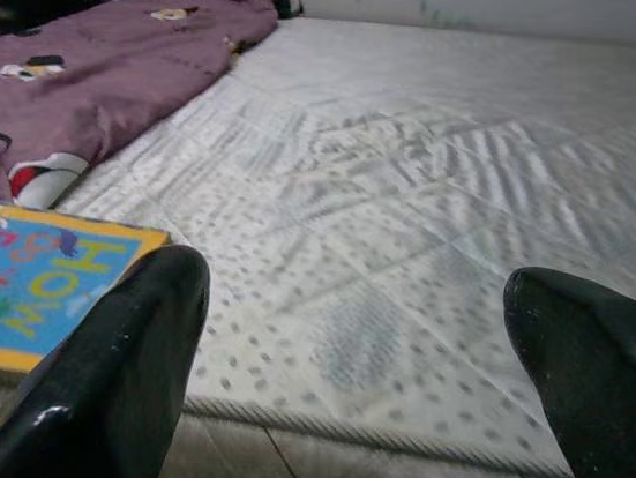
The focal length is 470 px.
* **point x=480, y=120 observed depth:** 68.8 centimetres
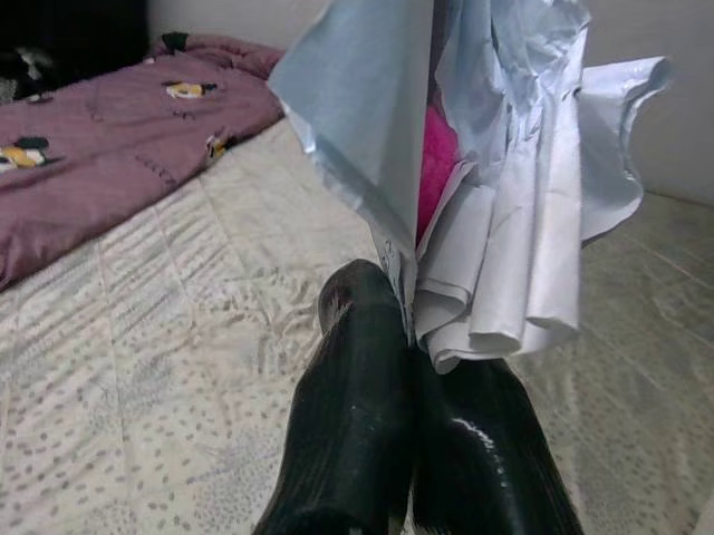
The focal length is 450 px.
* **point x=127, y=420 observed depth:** 45.3 centimetres
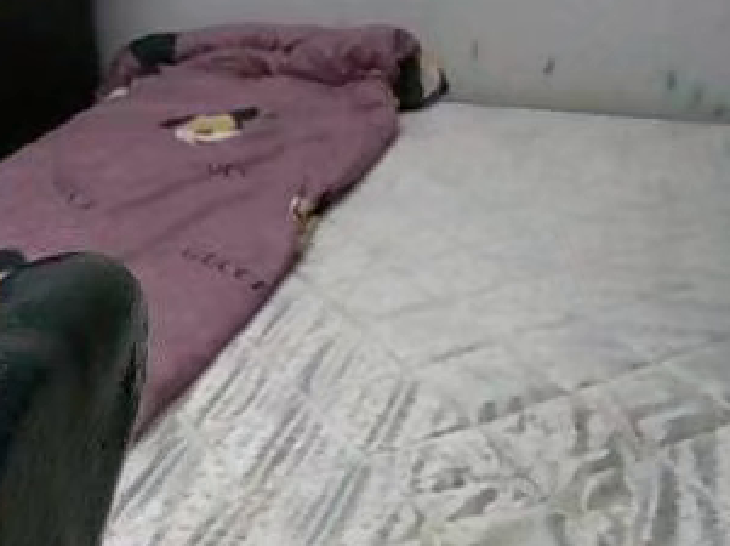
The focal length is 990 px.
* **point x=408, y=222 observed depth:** 109.4 centimetres
